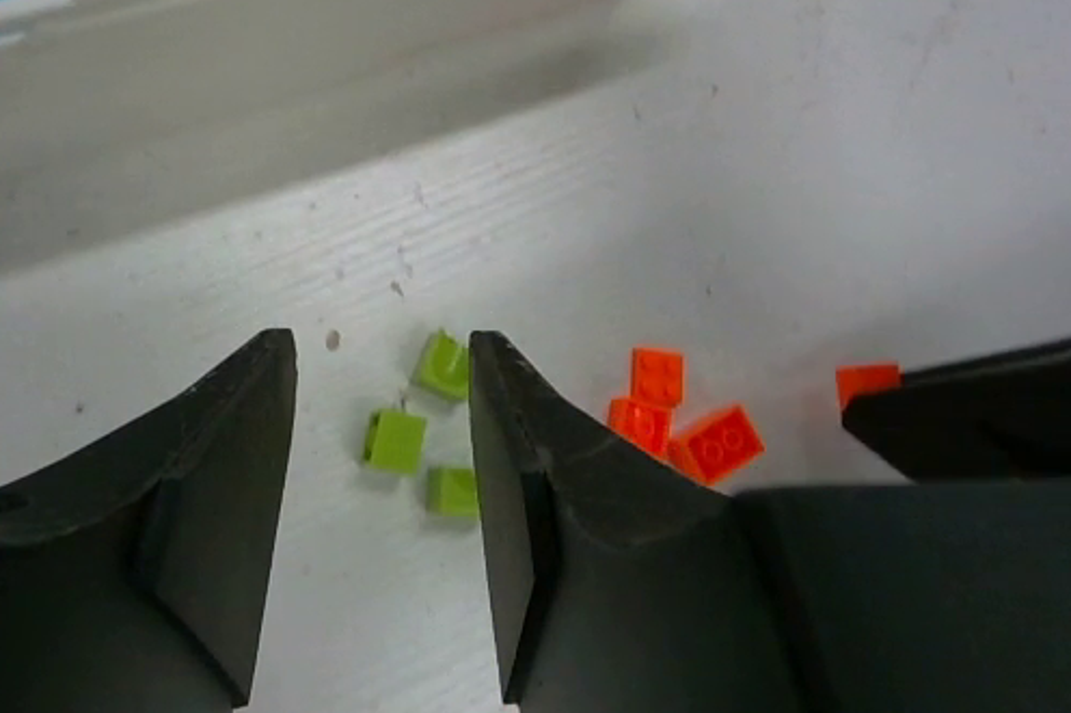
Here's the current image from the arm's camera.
If a person described the orange brick at x=659, y=372 as being to the left of the green lego at x=394, y=439 here, did they get it right?
Answer:
no
If you walked around to the far side and faced the camera, would the green lego at x=394, y=439 be on your right or left relative to the orange brick at x=659, y=372?
Answer:
right
